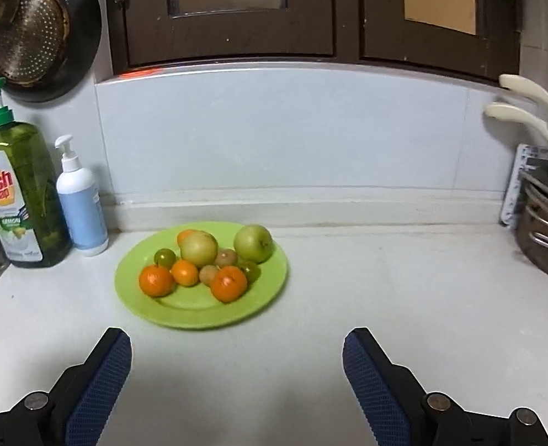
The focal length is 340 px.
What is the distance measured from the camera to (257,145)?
499mm

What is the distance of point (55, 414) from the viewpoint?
0.205 feet

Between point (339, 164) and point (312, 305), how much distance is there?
9.28 inches

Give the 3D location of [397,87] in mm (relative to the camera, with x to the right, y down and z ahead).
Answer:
(190, -204, 465)

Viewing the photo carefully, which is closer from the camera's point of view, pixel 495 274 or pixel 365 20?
pixel 495 274

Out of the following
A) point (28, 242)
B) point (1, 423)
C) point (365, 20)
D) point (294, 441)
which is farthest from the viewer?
point (365, 20)

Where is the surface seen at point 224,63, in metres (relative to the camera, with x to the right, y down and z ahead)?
(-0.071, -0.244, 0.476)

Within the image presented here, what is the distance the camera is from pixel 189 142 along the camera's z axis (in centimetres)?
48.9

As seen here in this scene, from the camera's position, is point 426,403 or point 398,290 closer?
point 426,403

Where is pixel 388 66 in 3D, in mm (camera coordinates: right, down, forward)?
(196, -261, 505)

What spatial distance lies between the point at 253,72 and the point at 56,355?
1.445 ft

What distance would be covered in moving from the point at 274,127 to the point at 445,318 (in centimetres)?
34.9

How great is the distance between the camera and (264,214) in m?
0.54

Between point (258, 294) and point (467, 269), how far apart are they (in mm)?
318

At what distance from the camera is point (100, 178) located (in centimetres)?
50.4

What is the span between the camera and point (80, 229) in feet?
1.44

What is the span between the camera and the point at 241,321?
366 millimetres

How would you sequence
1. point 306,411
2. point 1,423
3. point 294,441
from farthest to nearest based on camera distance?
point 306,411, point 294,441, point 1,423

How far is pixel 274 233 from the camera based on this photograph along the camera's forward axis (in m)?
0.53

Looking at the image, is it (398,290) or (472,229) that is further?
(472,229)

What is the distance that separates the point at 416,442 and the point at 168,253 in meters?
0.41

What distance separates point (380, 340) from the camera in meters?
0.34

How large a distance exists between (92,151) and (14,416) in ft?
1.67
